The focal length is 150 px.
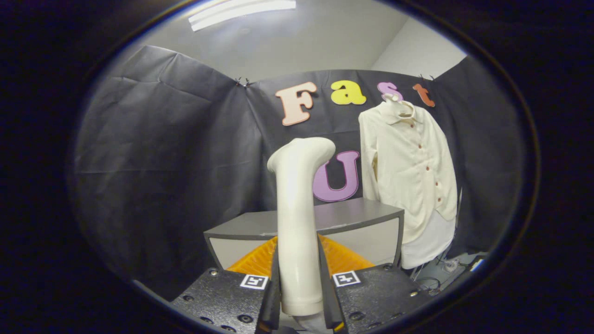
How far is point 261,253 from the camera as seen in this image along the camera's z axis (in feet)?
0.35

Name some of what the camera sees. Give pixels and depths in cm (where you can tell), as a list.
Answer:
- cream button-up shirt (410, 162): 44.1 cm
- grey table (352, 215): 34.8 cm
- orange mat (343, 260)
- white garment steamer (299, 208): 13.4 cm
- power strip (448, 266)

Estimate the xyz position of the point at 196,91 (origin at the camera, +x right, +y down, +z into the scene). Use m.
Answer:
(-0.480, -0.436, 0.476)

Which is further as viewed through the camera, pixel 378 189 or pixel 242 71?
pixel 242 71

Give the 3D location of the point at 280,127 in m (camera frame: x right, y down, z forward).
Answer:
(-0.118, -0.314, 0.865)

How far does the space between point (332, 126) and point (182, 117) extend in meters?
0.76

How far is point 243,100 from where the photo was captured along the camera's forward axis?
843 millimetres

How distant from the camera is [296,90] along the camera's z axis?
0.85 m

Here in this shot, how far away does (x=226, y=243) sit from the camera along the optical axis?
1.004 feet

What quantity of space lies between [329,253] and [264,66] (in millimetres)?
2420

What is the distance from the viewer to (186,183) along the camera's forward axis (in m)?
0.44

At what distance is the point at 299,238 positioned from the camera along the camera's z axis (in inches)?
4.54

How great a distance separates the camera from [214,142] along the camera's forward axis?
0.59m

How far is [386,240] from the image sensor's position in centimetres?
28.4

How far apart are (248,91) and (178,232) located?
41.95 inches

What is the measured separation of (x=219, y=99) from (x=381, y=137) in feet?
2.64

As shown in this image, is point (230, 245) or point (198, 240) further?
point (198, 240)

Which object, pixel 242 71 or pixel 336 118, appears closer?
pixel 336 118
